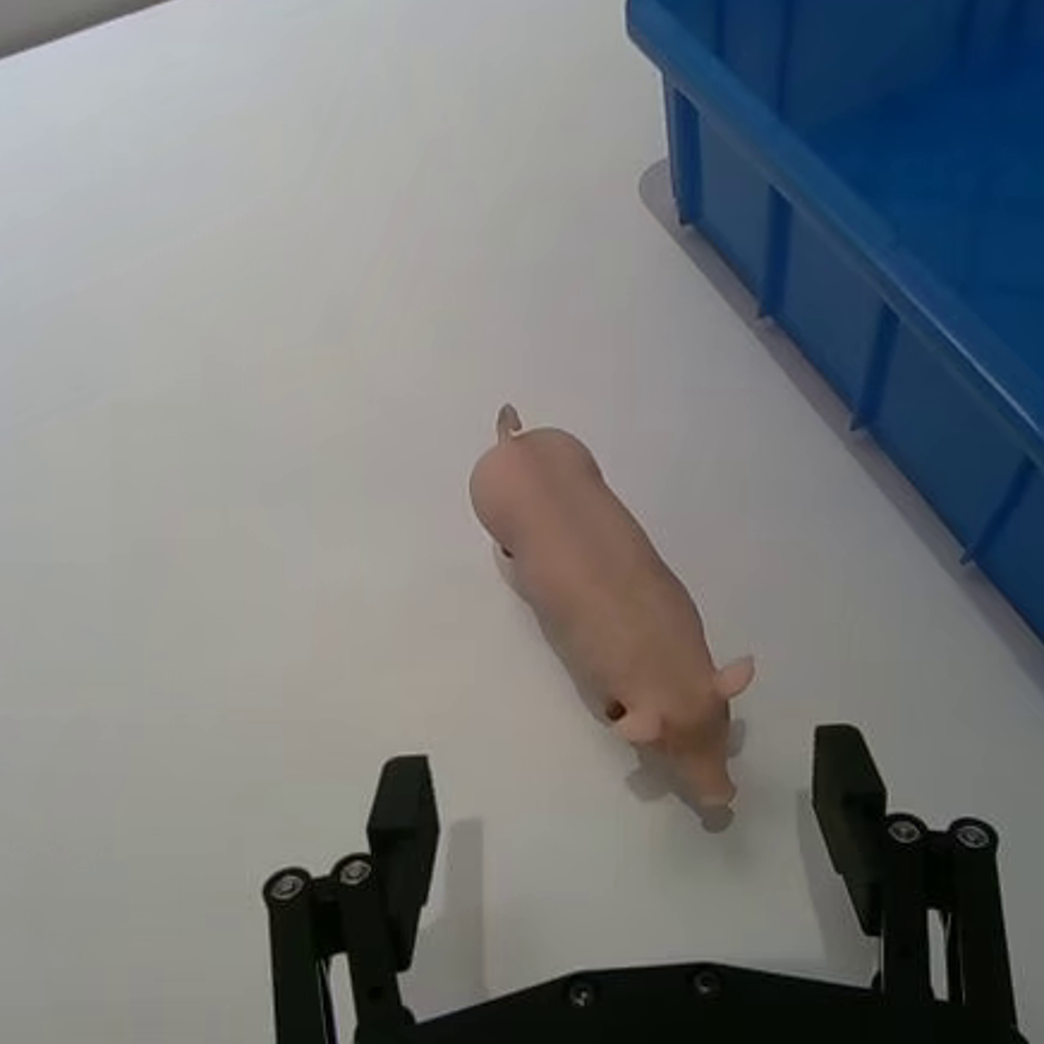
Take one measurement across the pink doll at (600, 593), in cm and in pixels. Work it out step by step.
Actual size ≈ 8.5 cm
Endpoints: (488, 448), (730, 761)
Apparent size = sqrt((730 - 488)^2 + (761 - 448)^2) = 396 px
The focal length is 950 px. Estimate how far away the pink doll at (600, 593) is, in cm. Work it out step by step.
Depth = focal length * actual size / apparent size = 950 * 8.5 / 396 = 20.4 cm
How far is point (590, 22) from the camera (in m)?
0.37
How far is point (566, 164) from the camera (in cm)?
32.8
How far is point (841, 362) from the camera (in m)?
0.25
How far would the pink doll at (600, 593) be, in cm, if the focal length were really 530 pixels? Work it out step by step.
Depth = focal length * actual size / apparent size = 530 * 8.5 / 396 = 11.4 cm
